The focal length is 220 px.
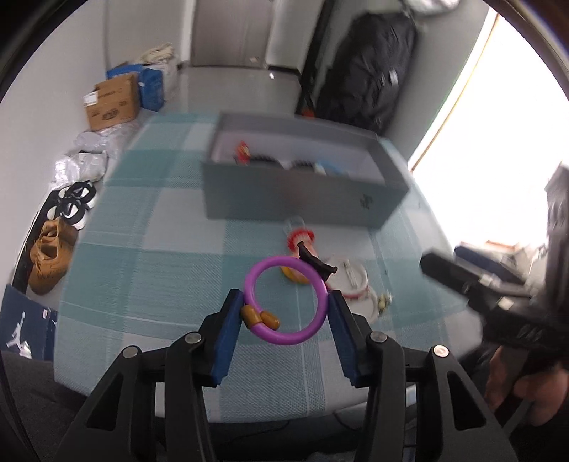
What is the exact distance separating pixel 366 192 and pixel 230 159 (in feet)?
0.51

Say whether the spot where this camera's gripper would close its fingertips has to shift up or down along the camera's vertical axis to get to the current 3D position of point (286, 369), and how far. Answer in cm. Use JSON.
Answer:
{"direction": "down", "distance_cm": 5.3}

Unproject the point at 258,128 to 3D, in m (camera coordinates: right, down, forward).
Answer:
(-0.028, -0.124, 0.214)

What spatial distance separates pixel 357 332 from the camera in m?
0.08

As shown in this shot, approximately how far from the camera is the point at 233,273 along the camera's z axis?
0.548 ft

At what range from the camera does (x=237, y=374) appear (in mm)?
126

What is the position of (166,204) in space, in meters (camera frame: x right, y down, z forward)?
(-0.113, -0.037, 0.189)

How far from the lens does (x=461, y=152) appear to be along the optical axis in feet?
1.26

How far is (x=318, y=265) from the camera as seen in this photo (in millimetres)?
127

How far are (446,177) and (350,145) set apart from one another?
43.2 centimetres

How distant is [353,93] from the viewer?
0.43 meters

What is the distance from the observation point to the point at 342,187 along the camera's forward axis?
169 millimetres

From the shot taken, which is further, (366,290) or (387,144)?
(387,144)

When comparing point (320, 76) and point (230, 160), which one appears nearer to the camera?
point (230, 160)

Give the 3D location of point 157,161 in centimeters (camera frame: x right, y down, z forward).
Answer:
(-15.2, -9.7, 21.8)

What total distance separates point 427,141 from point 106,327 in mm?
603

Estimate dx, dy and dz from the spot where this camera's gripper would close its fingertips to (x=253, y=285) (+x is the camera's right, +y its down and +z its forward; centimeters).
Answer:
(-1.7, -1.1, -1.0)

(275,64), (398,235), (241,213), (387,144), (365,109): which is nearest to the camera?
(241,213)

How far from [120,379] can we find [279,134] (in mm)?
246

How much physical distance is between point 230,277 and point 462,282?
16.0 centimetres

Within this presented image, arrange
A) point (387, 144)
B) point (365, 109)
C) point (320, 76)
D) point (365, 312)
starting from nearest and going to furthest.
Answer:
1. point (365, 312)
2. point (387, 144)
3. point (365, 109)
4. point (320, 76)

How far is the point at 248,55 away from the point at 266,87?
77.5cm

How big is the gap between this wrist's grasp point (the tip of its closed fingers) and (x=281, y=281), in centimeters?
4.1

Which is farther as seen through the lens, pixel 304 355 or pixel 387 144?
pixel 387 144

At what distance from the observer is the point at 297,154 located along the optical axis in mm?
245

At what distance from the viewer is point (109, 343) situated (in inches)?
4.37

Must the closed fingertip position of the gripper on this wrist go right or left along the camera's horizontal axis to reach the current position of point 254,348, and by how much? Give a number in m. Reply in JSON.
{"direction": "left", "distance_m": 0.020}
